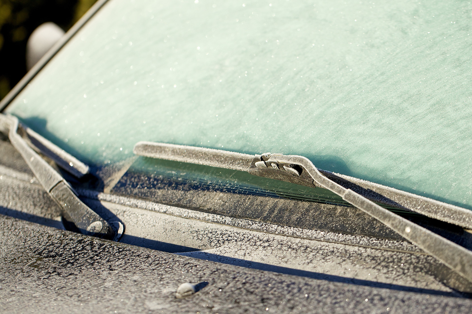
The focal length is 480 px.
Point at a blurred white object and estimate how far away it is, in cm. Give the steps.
Location: (41, 42)
Edges: (26, 68), (55, 24)
Size in pixels = √((55 - 26)² + (68 - 24)²) = 53 px
Physical size ≈ 16.0 cm
Depth = focal length × physical size / size in pixels = 480 × 16.0 / 53 = 144.9 cm
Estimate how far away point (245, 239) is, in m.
0.807
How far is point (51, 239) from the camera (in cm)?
84.8
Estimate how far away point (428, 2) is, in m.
0.928
